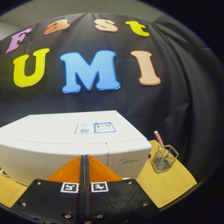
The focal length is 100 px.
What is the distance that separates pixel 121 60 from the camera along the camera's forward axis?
550 mm

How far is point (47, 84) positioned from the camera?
1.637ft

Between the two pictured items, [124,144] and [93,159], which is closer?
[93,159]

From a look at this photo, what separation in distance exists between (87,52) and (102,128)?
559 mm

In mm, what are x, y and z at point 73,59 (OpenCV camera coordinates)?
(-207, -367, 501)

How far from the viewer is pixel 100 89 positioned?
21.82 inches

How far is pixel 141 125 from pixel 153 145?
16.3cm

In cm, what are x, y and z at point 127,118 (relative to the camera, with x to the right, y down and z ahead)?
(9.7, 4.2, 60.7)

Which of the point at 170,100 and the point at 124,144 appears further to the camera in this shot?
the point at 170,100

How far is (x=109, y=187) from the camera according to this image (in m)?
0.061

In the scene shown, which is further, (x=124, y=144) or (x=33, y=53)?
(x=33, y=53)

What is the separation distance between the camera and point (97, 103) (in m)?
0.567

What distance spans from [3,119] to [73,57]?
30.06 inches

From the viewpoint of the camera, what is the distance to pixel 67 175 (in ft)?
0.253

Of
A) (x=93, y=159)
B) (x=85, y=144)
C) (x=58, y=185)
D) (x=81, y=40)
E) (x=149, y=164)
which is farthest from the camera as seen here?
(x=81, y=40)

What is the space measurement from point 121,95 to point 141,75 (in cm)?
19.9

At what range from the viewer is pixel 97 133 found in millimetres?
184

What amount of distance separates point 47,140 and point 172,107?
0.743 meters

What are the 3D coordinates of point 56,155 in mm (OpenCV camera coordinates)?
(-74, 70, 115)

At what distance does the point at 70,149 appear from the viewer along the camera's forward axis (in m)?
0.125

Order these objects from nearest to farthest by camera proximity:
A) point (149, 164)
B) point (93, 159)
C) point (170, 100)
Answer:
point (93, 159) < point (149, 164) < point (170, 100)

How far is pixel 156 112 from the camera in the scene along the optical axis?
0.638 metres

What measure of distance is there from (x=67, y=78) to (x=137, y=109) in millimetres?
461
